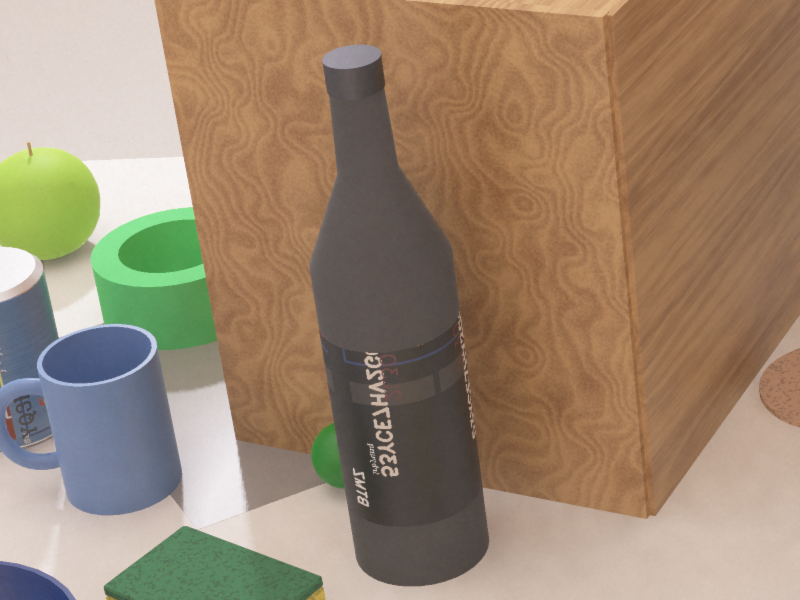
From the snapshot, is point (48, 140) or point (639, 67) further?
point (48, 140)

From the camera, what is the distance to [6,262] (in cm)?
147.3

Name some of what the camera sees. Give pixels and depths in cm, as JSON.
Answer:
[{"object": "mug", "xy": [102, 419], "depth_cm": 137.8}]

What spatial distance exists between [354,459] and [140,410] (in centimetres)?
16.3

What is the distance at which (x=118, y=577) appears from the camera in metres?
1.30

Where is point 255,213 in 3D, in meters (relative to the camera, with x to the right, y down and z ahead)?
(-0.083, -0.050, 1.368)

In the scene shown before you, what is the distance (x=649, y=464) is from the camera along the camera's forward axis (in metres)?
1.32

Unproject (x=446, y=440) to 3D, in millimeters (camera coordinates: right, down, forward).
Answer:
(25, 75, 1273)

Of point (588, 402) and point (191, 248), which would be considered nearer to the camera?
point (588, 402)

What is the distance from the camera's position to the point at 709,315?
54.04 inches

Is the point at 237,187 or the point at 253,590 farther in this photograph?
the point at 237,187

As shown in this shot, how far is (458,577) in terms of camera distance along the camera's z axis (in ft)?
4.31

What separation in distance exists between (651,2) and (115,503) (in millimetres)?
440

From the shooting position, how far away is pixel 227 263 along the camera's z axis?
4.587ft

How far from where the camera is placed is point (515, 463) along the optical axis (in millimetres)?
1366

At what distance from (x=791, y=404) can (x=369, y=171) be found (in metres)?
0.35

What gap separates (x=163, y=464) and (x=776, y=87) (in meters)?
0.43

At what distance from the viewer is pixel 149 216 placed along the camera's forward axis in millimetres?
1646
